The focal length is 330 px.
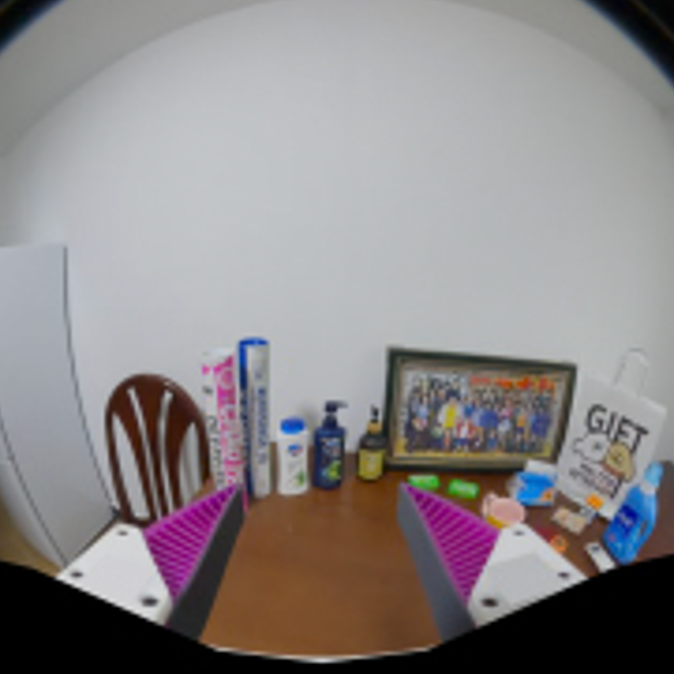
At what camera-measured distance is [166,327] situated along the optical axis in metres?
1.027

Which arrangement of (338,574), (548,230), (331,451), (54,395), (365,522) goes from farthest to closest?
(54,395), (548,230), (331,451), (365,522), (338,574)

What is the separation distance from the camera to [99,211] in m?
0.976

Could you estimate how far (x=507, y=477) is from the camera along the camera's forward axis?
83.2 cm

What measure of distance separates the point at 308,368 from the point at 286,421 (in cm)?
27.2

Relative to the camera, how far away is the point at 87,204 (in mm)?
975

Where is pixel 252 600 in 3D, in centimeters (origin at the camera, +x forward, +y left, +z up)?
(42.9, 14.9, -47.1)

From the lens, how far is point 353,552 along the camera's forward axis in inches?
22.86

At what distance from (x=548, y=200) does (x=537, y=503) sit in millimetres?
928

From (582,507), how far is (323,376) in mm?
915

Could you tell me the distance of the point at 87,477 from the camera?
1.115 metres

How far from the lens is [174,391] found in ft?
3.109

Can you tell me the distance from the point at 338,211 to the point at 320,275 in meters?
0.199

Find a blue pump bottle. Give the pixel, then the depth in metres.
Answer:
[331,447], 0.775 metres

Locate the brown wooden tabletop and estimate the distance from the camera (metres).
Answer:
(316, 567), 0.533 metres

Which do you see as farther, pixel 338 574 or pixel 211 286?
pixel 211 286

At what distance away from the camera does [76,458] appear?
106.0 cm

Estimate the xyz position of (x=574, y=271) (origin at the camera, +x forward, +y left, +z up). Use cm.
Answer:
(85.5, -79.3, 23.8)

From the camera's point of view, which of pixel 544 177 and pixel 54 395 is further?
pixel 54 395
